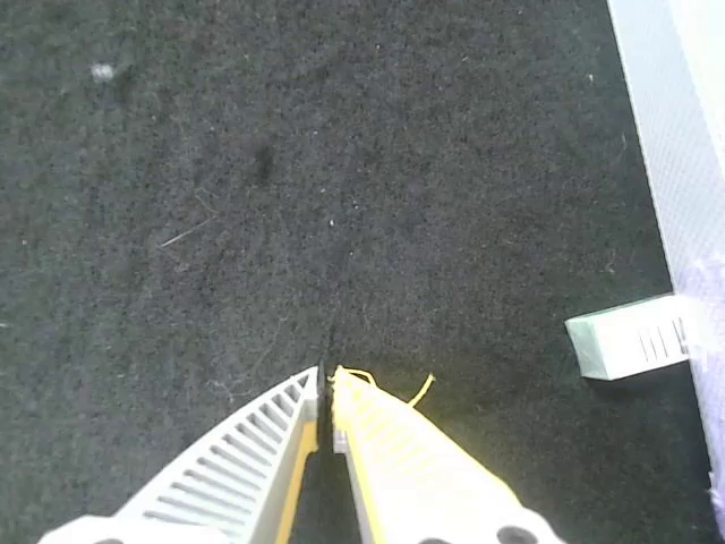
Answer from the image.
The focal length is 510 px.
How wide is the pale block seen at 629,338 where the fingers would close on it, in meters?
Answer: Just about 0.019m.
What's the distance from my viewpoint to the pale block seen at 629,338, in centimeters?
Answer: Depth: 14.4cm.
